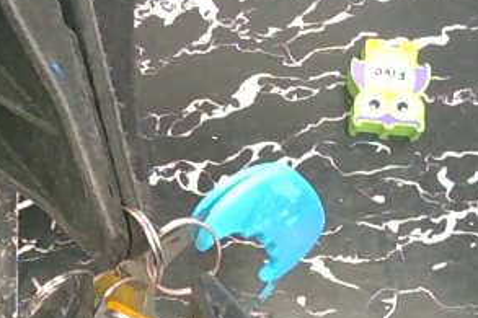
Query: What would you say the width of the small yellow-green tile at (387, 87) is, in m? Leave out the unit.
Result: 0.05
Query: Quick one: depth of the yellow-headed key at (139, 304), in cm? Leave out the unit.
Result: 16
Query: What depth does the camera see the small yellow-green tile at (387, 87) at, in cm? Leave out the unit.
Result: 45
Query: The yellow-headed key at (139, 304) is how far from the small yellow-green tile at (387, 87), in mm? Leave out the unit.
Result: 352
